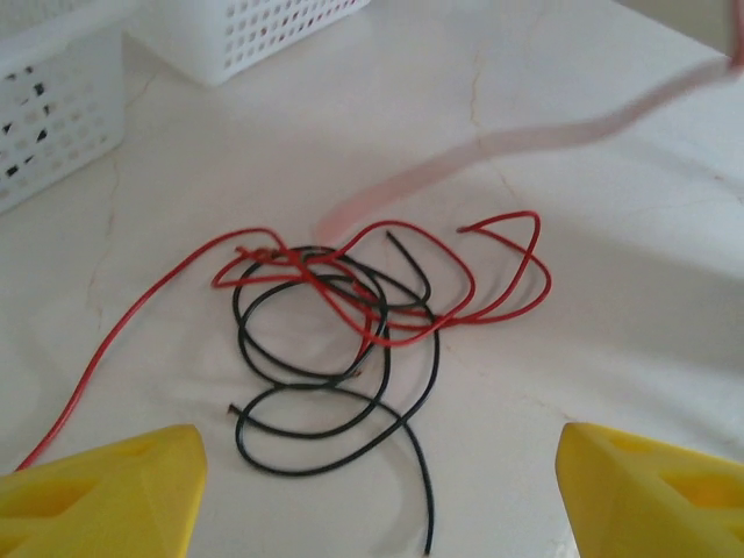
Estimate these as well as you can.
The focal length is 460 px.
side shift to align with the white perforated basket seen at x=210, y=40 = left by 10.6 cm
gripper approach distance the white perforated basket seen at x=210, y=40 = 25.4 cm
